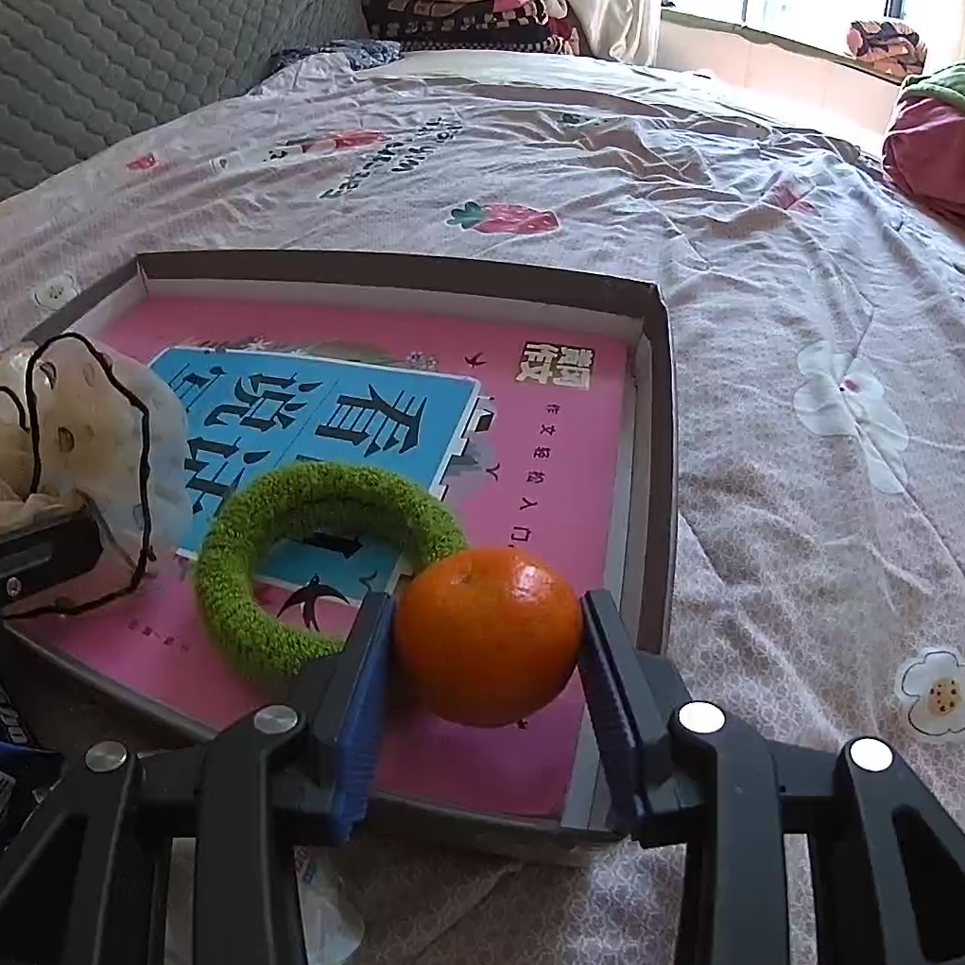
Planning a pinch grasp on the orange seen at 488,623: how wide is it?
4 cm
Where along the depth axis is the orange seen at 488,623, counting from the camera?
10 cm
